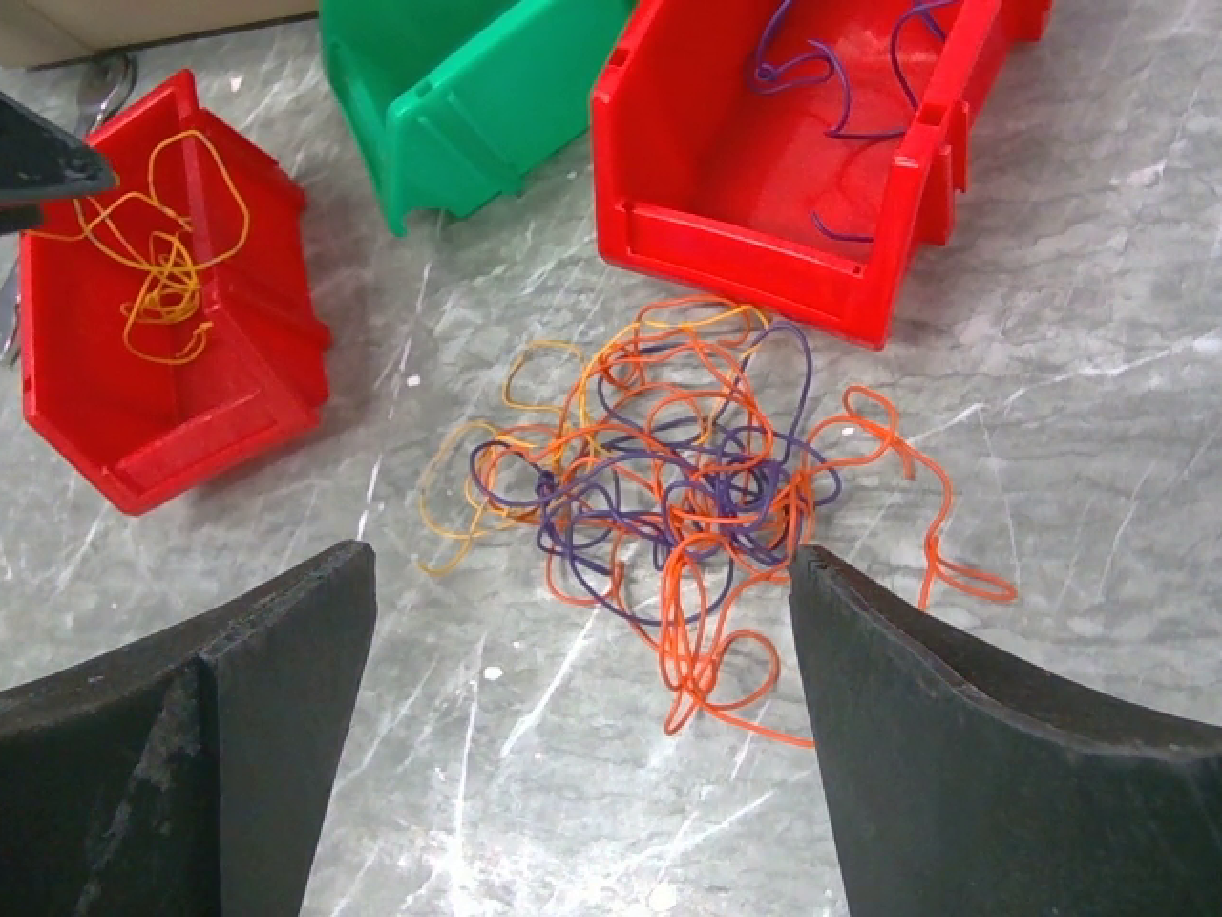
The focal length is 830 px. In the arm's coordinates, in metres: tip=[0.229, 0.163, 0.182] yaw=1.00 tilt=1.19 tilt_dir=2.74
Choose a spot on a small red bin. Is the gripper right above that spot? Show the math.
Small red bin: pixel (130, 400)
Spot straight below the gripper: (785, 630)
Error right in the picture ≈ -0.324 m
Error up in the picture ≈ 0.123 m
Picture right, in the arm's axes = (cos(yaw), sin(yaw)) = (cos(1.00), sin(1.00)) = (0.540, 0.841)
Picture up, in the arm's axes = (-sin(yaw), cos(yaw)) = (-0.841, 0.540)
Move = error right · picture right + error up · picture up = -0.324 · (0.540, 0.841) + 0.123 · (-0.841, 0.540) = (-0.278, -0.206) m
Target = tip + move = (0.229, 0.163) + (-0.278, -0.206) = (-0.049, -0.043) m
Length of the move = √((-0.278)² + (-0.206)²) = 0.346 m
Lined up (within 0.02 m)? 0.346 ≥ 0.02, so no
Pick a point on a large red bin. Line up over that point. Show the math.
Large red bin: pixel (720, 167)
Spot straight below the gripper: (785, 630)
Error right in the picture ≈ -0.015 m
Error up in the picture ≈ 0.195 m
Picture right, in the arm's axes = (cos(yaw), sin(yaw)) = (cos(1.00), sin(1.00)) = (0.540, 0.841)
Picture up, in the arm's axes = (-sin(yaw), cos(yaw)) = (-0.841, 0.540)
Move = error right · picture right + error up · picture up = -0.015 · (0.540, 0.841) + 0.195 · (-0.841, 0.540) = (-0.172, 0.093) m
Target = tip + move = (0.229, 0.163) + (-0.172, 0.093) = (0.057, 0.256) m
Length of the move = √((-0.172)² + 0.093²) = 0.196 m
Lined up already (within 0.02 m)? 0.196 ≥ 0.02, so no
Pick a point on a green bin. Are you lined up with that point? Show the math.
Green bin: pixel (461, 75)
Spot straight below the gripper: (785, 630)
Error right in the picture ≈ -0.096 m
Error up in the picture ≈ 0.208 m
Picture right, in the arm's axes = (cos(yaw), sin(yaw)) = (cos(1.00), sin(1.00)) = (0.540, 0.841)
Picture up, in the arm's axes = (-sin(yaw), cos(yaw)) = (-0.841, 0.540)
Move = error right · picture right + error up · picture up = -0.096 · (0.540, 0.841) + 0.208 · (-0.841, 0.540) = (-0.227, 0.032) m
Target = tip + move = (0.229, 0.163) + (-0.227, 0.032) = (0.002, 0.195) m
Length of the move = √((-0.227)² + 0.032²) = 0.229 m
Lined up (within 0.02 m)? 0.229 ≥ 0.02, so no
